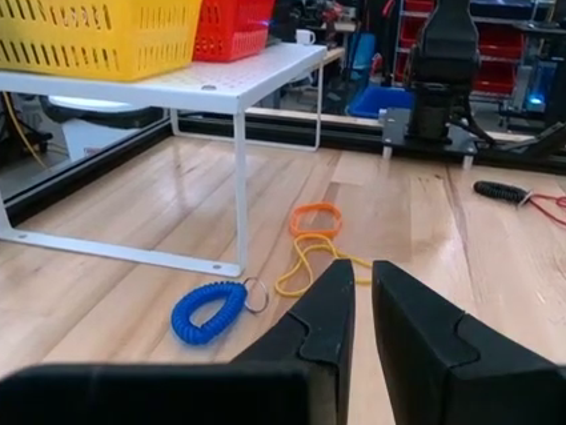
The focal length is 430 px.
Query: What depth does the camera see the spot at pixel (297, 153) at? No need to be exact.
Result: 58 cm
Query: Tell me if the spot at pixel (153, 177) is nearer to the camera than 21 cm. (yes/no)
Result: no
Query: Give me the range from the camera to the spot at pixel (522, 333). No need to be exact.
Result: 27 cm
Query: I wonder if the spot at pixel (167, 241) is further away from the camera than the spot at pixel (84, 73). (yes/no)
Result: yes
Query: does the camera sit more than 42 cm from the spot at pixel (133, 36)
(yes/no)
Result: no
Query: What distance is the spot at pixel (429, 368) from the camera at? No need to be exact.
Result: 6 cm
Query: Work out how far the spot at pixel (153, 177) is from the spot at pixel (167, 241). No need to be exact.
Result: 15 cm
